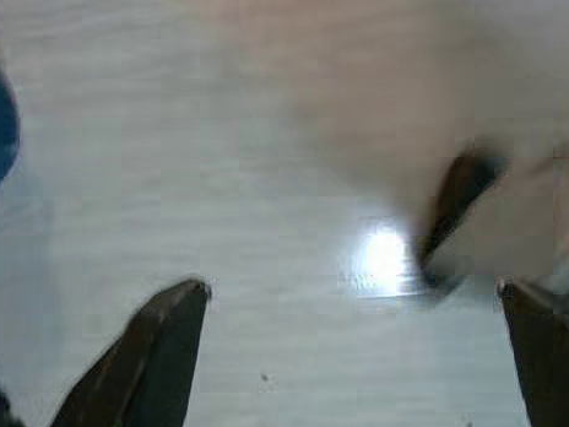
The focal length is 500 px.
Guess how far the point at (378, 261) is from the lens. Reply in plain English. Answer: The point at (378, 261) has a depth from the camera of 0.595 m.
So how far away from us is the point at (50, 215) in this picture? Reply in plain English. Answer: The camera sees the point at (50, 215) at a depth of 0.630 m.
Measure the point at (378, 261) to the point at (50, 215), straight line. Reply in plain English. Answer: The distance of the point at (378, 261) from the point at (50, 215) is about 0.405 m.
If you stretched a string from the point at (21, 178) straight to the point at (303, 234), how long would it be? Reply in plain English. Answer: The distance from the point at (21, 178) to the point at (303, 234) is 0.346 m.
